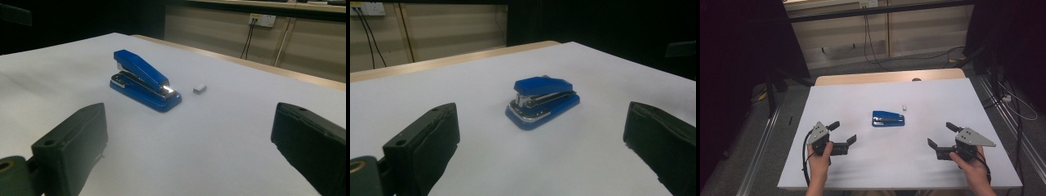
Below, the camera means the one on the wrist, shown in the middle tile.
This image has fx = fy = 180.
Question: Give me the range from the camera to the stapler at (542, 101). Answer in cm.
Answer: 26.9 cm

Question: For this photo, is the spot at (581, 97) or the spot at (455, 55) closer to the camera?
Answer: The spot at (581, 97)

Question: Which has more distance from the camera: the spot at (582, 152) or the spot at (491, 180)?
Answer: The spot at (582, 152)

Question: Is the spot at (664, 34) located more distant from the camera compared to the spot at (496, 183)?
Answer: Yes

